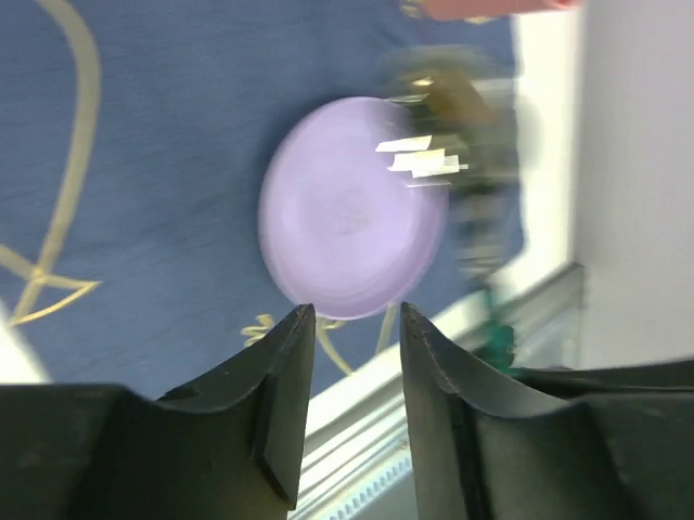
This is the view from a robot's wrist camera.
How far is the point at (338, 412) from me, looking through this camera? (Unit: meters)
0.456 m
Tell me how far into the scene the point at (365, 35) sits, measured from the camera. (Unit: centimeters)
36.0 cm
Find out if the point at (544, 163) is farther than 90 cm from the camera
no
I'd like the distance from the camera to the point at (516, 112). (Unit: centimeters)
50.2 cm
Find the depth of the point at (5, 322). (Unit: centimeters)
26.4 cm
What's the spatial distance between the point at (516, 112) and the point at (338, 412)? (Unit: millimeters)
403 mm
